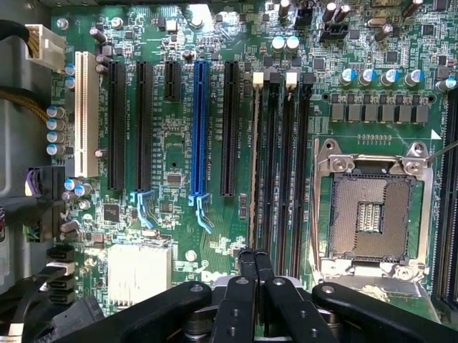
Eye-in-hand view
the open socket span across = 8 centimetres
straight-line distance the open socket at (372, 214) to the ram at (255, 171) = 8 centimetres
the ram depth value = 19 centimetres
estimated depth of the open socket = 19 centimetres
